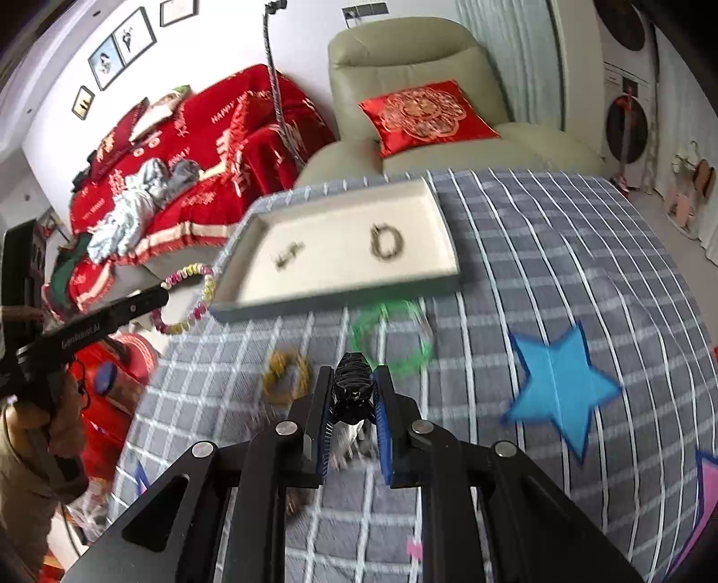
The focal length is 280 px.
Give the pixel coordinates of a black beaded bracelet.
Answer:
(355, 386)

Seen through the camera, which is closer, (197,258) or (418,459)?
(418,459)

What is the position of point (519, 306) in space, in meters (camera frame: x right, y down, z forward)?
(0.167, 0.000, 0.239)

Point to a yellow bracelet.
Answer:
(285, 375)

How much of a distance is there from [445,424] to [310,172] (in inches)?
30.05

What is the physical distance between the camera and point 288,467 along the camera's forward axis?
6.4 centimetres

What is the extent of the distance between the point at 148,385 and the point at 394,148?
90.9 cm

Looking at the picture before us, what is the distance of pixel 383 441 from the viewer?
7.5 cm

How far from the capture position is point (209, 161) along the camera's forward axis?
4.269ft

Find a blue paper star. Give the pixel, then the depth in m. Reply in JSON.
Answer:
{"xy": [561, 386], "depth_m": 0.178}

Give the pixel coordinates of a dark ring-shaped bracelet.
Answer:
[386,242]

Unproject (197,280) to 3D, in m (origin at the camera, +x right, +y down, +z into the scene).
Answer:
(-0.905, -0.151, 1.445)

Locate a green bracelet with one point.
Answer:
(391, 337)

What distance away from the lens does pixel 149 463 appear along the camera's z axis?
224 millimetres

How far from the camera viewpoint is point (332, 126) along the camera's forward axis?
1.41 m

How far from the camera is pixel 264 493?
0.160ft

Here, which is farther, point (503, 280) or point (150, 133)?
point (150, 133)

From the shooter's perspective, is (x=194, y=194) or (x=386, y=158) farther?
(x=194, y=194)

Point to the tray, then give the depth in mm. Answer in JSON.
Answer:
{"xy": [441, 226], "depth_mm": 313}

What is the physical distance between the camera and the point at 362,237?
36.3cm

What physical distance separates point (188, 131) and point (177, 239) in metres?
0.80

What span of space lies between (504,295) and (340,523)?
0.843 feet

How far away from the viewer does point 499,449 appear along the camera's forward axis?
6.1cm
